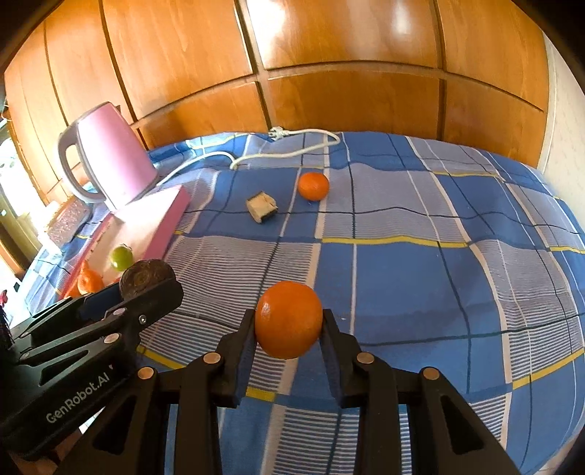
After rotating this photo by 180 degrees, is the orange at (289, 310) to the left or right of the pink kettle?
left
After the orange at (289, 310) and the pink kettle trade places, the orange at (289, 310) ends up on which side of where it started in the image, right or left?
left
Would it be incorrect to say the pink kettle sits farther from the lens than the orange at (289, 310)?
no
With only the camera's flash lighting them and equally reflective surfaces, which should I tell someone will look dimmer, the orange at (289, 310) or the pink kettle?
the pink kettle
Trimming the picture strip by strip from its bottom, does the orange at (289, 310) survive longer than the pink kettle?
no
